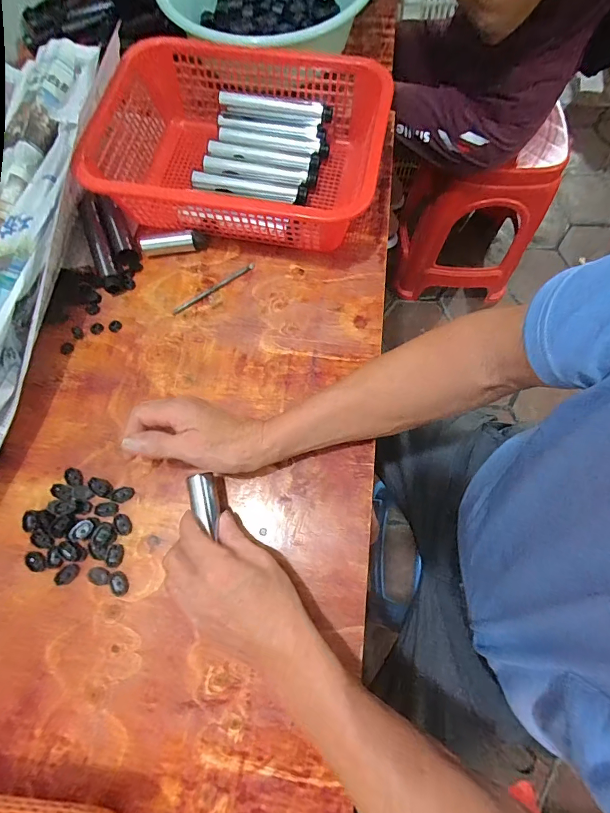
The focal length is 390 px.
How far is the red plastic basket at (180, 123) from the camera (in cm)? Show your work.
Edge pixels: (88, 123), (380, 164)
Actual span ≈ 37.4 cm
Apparent span = sqrt((380 - 88)^2 + (164 - 123)^2) = 295 px
Distance from the camera = focal length * actual span / apparent span = 390 * 37.4 / 295 = 49.4 cm
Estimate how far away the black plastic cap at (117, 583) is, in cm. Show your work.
Edge pixels: (119, 570), (119, 597)
Actual span ≈ 2.6 cm
Apparent span = 597 - 570 = 27 px
Distance from the camera = focal length * actual span / apparent span = 390 * 2.6 / 27 = 37.6 cm
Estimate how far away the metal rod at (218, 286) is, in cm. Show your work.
Edge pixels: (172, 314), (254, 264)
Actual span ≈ 12.0 cm
Apparent span = sqrt((254 - 172)^2 + (314 - 264)^2) = 96 px
Distance from the camera = focal length * actual span / apparent span = 390 * 12.0 / 96 = 48.8 cm
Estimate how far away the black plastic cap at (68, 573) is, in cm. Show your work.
Edge pixels: (77, 564), (56, 585)
Actual span ≈ 2.9 cm
Apparent span = sqrt((77 - 56)^2 + (585 - 564)^2) = 30 px
Distance from the camera = focal length * actual span / apparent span = 390 * 2.9 / 30 = 37.7 cm
